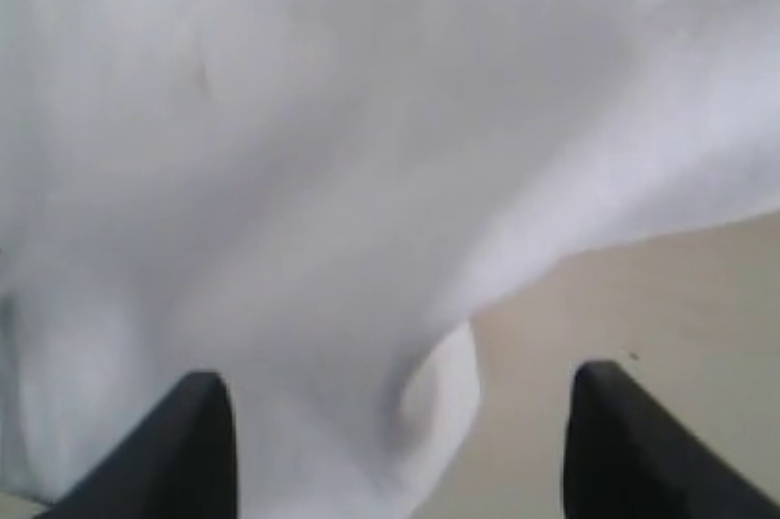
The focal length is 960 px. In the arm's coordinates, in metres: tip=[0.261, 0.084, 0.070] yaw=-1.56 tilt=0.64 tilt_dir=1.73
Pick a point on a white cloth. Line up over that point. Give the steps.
White cloth: at (246, 61)
Going straight down, the gripper lands at: (644, 227)
Error right in the image: about -0.077 m
Error up in the image: about 0.021 m
Image right, in the arm's axes = (cos(yaw), sin(yaw)) = (cos(-1.56), sin(-1.56)) = (0.011, -1.000)
Image up, in the arm's axes = (-sin(yaw), cos(yaw)) = (1.000, 0.011)
Move = error right * image right + error up * image up = -0.077 * (0.011, -1.000) + 0.021 * (1.000, 0.011) = (0.020, 0.077) m
Target = tip + move = (0.261, 0.084) + (0.020, 0.077) = (0.281, 0.161) m
Length of the move = sqrt(0.020^2 + 0.077^2) = 0.080 m
Lined up already (within 0.02 m)? 0.080 >= 0.02, so no
